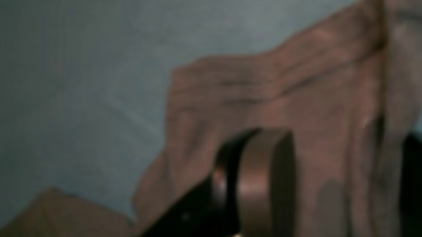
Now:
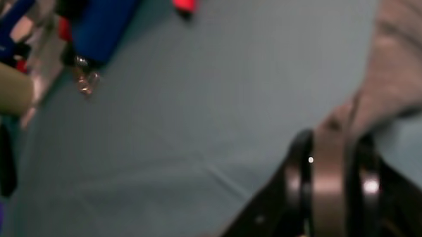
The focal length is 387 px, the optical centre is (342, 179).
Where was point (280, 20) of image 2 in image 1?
out of view
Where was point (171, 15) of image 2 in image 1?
out of view
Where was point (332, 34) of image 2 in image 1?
out of view
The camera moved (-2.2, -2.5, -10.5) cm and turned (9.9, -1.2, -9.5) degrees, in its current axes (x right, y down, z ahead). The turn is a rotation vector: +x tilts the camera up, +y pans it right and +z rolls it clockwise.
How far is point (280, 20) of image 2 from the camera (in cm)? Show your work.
Match in image 1: out of view, so can't triangulate
Estimated depth ≈ 29.8 cm
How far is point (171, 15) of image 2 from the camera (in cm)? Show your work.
Match in image 1: out of view, so can't triangulate
Estimated depth ≈ 39.6 cm
